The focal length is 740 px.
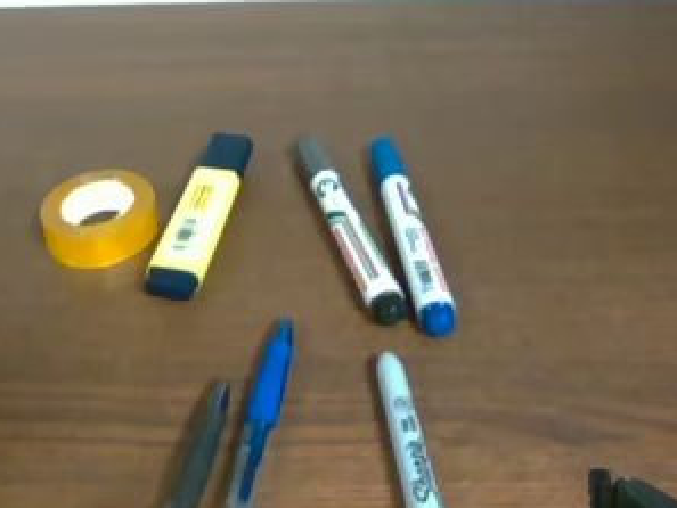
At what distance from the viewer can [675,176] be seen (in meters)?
0.44

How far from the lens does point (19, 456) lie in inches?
10.32

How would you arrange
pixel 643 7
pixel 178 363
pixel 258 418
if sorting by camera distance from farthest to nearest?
1. pixel 643 7
2. pixel 178 363
3. pixel 258 418

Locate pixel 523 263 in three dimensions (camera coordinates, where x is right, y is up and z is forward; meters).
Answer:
(0.087, -0.004, 0.369)

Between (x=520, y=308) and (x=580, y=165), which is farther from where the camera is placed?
(x=580, y=165)

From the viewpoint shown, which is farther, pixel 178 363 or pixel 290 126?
pixel 290 126

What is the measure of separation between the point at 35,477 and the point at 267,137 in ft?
0.80

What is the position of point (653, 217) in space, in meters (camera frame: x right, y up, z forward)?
(0.160, 0.019, 0.404)

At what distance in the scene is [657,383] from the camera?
31.9cm

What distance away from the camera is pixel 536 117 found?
0.48m

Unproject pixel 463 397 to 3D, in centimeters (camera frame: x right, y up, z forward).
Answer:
(4.8, -5.7, 30.4)

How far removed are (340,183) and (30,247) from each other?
16.7cm

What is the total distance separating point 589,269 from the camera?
0.37 meters

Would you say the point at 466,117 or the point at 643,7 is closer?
the point at 466,117

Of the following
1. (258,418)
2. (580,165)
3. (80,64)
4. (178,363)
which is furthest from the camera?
(80,64)

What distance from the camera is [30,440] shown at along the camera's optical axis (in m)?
0.27

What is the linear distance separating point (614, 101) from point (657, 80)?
4.6 centimetres

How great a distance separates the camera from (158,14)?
0.56m

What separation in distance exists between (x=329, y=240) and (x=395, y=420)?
0.383 ft

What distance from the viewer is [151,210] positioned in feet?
1.15

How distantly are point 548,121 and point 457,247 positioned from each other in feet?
0.47

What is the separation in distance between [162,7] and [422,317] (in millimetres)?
383

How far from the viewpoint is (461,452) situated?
0.931 feet
